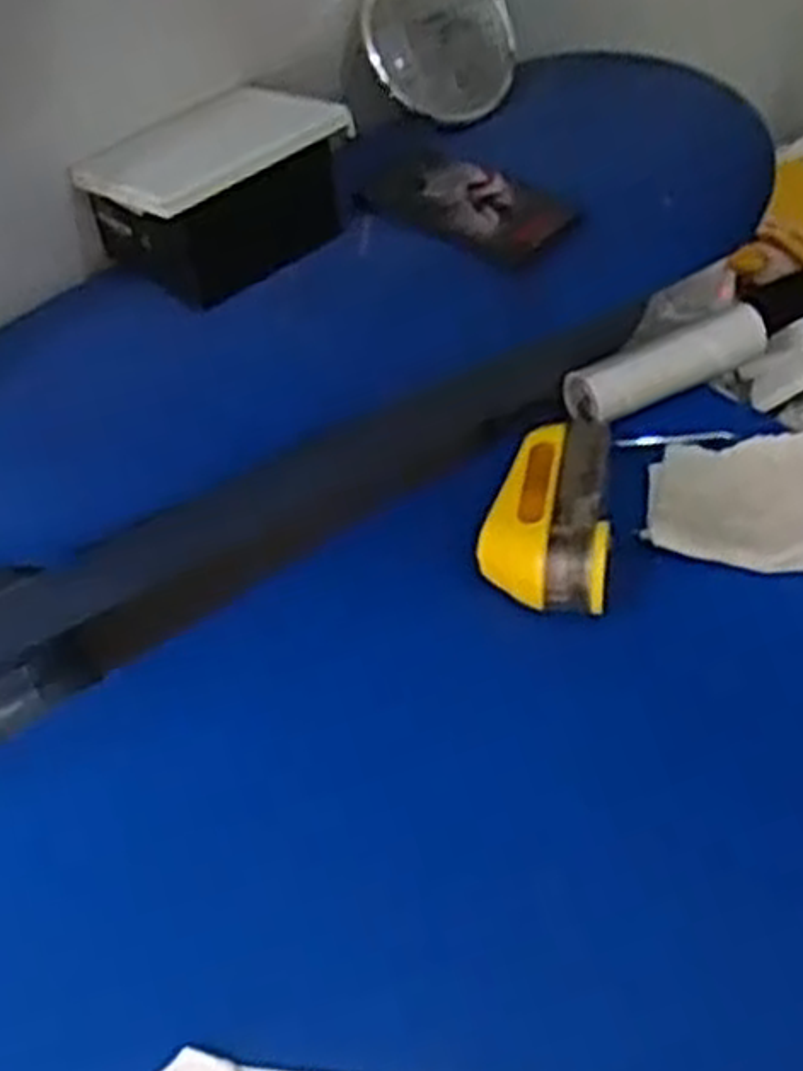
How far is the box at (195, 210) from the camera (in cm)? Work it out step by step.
Edges: (103, 251), (352, 125)
Real size ≈ 18.4 cm
Apparent size = sqrt((352 - 103)^2 + (251 - 125)^2) = 279 px
Focal length ≈ 1220 px
Depth = focal length * real size / apparent size = 1220 * 18.4 / 279 = 80.5 cm
